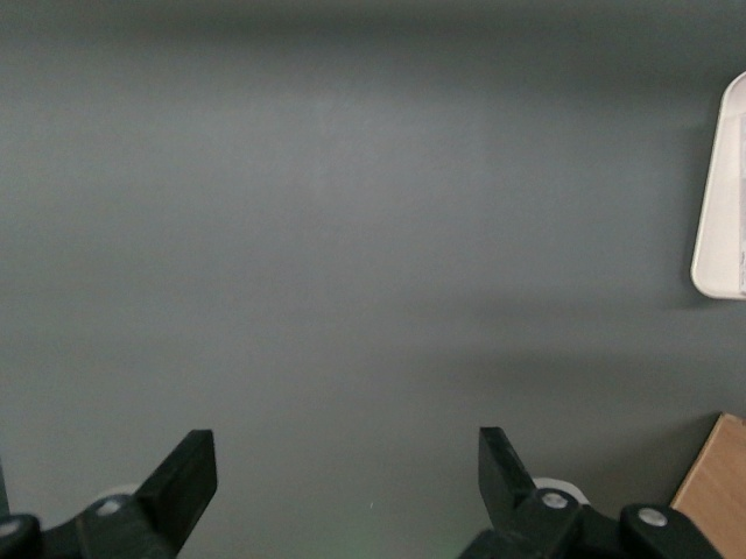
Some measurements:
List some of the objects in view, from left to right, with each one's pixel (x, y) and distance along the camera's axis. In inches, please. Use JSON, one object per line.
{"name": "brown wooden block", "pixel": [712, 494], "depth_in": 22.1}
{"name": "white plastic tray", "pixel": [717, 270], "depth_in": 21.9}

